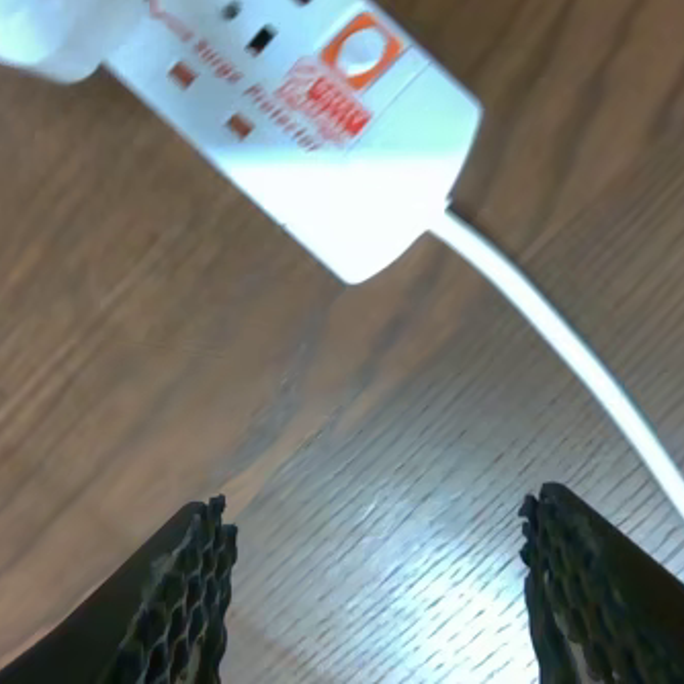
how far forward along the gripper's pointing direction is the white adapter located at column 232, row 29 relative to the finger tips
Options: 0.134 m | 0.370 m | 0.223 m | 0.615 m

0.134 m

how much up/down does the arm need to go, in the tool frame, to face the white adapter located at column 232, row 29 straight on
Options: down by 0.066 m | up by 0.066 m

up by 0.066 m

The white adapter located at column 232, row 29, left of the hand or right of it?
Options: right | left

left

